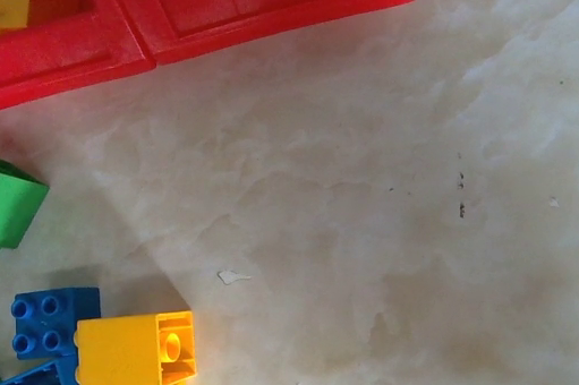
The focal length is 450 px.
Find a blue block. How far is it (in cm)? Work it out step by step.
Position in the image: (47, 316)
Endpoints: (53, 290), (59, 355)
Span in pixels = √((59 − 53)² + (355 − 290)²) = 65 px
Actual span ≈ 3.1 cm
Depth = focal length × actual span / span in pixels = 450 × 3.1 / 65 = 21.5 cm
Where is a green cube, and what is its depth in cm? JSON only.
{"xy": [11, 195], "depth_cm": 21.8}
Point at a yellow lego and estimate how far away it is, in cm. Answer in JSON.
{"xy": [139, 351], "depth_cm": 18.7}
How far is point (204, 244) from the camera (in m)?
0.221
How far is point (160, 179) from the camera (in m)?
0.227
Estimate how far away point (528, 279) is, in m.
0.196
